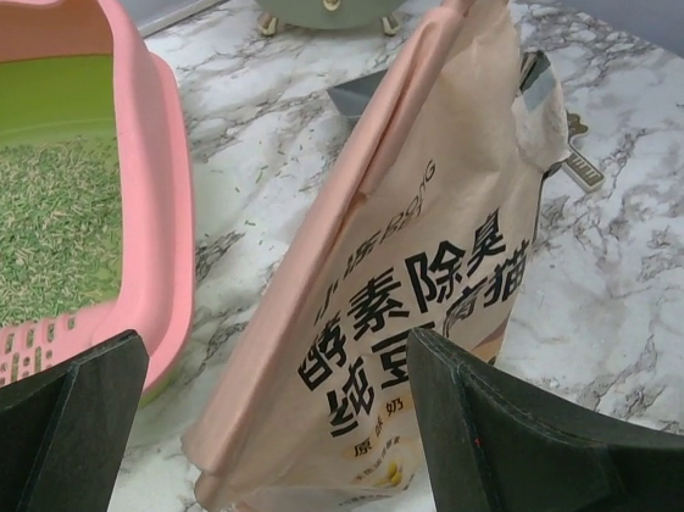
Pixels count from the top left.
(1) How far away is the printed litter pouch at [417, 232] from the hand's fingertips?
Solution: 0.06 m
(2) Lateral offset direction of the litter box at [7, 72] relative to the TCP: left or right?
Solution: left
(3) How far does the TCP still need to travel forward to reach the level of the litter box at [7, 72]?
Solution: 0.35 m
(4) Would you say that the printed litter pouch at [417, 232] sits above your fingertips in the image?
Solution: yes
